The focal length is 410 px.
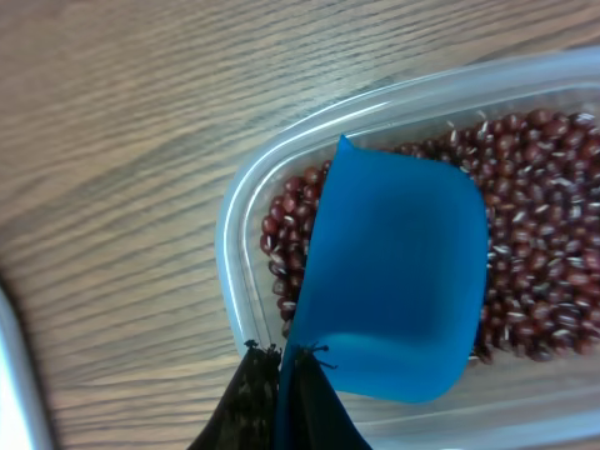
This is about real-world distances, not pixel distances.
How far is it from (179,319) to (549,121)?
0.192 meters

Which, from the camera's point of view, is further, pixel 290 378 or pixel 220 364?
pixel 220 364

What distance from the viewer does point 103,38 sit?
207 millimetres

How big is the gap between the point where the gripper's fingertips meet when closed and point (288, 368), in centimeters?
1.4

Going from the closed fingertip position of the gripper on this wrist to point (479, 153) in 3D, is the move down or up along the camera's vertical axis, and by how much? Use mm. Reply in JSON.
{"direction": "up", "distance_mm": 62}

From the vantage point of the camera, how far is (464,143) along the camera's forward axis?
160 millimetres

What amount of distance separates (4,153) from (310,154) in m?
0.172

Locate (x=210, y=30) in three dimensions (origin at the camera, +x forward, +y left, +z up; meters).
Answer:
(0.200, 0.045, 0.097)

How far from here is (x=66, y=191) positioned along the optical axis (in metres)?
0.218

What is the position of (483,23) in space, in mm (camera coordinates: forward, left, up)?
(185, -84, 92)

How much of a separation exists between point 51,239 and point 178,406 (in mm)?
117

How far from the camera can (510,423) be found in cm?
20.2

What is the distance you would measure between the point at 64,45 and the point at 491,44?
8.45 inches

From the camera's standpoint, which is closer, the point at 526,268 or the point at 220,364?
the point at 526,268

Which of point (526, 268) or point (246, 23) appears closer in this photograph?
point (526, 268)

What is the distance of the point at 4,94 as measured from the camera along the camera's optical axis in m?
0.217

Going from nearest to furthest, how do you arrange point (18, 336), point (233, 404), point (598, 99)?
point (233, 404), point (598, 99), point (18, 336)

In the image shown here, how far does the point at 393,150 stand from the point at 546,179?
0.203ft

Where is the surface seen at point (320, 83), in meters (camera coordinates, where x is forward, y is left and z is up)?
(0.196, -0.010, 0.069)

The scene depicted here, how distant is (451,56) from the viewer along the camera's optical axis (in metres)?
0.188

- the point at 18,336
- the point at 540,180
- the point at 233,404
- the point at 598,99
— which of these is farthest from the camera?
the point at 18,336

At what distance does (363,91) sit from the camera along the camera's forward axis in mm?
194

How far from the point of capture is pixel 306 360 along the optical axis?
0.084 metres

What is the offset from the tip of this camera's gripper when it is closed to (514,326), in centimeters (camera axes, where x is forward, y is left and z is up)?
(6.4, -8.6, -0.5)

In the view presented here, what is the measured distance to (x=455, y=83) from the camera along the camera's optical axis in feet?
0.618

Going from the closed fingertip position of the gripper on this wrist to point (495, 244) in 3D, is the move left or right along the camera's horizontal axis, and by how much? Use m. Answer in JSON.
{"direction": "right", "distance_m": 0.078}

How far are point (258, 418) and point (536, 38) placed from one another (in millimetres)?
201
